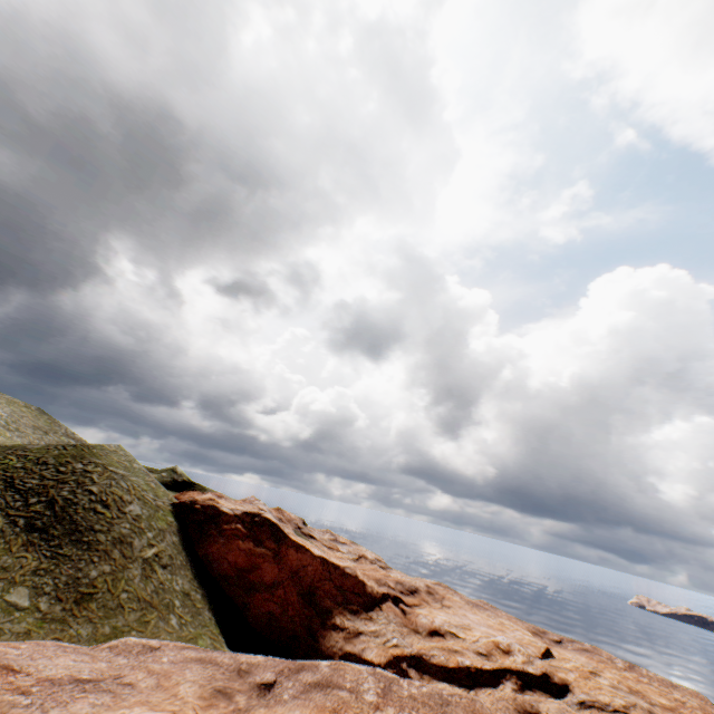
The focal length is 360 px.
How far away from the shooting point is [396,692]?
2236cm

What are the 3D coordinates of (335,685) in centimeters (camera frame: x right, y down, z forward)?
(-132, 1996, 2169)

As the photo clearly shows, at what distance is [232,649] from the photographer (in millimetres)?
27875

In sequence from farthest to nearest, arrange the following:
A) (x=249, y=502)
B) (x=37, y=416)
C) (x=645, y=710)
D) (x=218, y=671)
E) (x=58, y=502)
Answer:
1. (x=37, y=416)
2. (x=249, y=502)
3. (x=645, y=710)
4. (x=58, y=502)
5. (x=218, y=671)

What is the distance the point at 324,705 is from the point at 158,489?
26566 millimetres

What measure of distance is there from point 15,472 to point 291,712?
28265 millimetres

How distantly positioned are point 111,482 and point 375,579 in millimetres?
30838

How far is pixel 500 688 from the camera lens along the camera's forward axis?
30.9 metres

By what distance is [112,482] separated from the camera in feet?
107

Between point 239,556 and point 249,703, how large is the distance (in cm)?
1700

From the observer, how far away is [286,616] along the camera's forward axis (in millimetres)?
32906

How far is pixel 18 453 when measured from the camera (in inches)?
1257

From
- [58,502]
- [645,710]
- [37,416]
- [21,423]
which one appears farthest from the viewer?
[37,416]

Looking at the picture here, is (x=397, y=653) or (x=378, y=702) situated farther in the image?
(x=397, y=653)

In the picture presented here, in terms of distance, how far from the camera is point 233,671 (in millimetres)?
21188

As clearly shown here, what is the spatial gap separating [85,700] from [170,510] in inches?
863

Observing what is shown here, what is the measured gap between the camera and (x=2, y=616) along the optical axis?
64.7 feet

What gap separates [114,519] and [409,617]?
32716 millimetres

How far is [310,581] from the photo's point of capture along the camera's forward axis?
3650 centimetres

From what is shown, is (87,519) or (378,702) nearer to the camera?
(378,702)

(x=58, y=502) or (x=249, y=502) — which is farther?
(x=249, y=502)

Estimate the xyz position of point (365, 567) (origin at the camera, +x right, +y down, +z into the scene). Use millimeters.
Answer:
(1136, 28551, 48469)

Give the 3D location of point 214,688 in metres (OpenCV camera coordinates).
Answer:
(-7.63, 17.81, 19.16)
